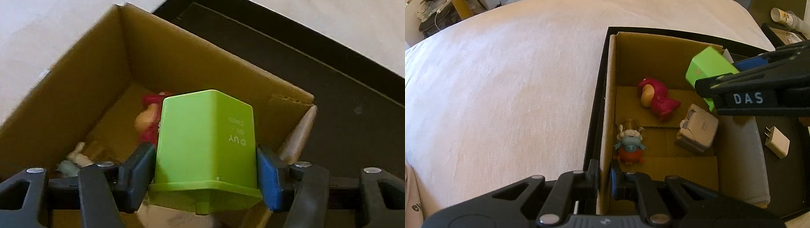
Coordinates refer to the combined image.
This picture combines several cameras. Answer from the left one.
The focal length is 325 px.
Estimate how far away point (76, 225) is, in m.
0.196
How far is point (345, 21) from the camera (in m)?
0.350
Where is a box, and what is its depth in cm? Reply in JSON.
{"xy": [92, 81], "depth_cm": 22.8}
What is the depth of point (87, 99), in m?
0.232
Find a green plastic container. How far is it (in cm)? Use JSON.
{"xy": [207, 154], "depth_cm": 11.6}
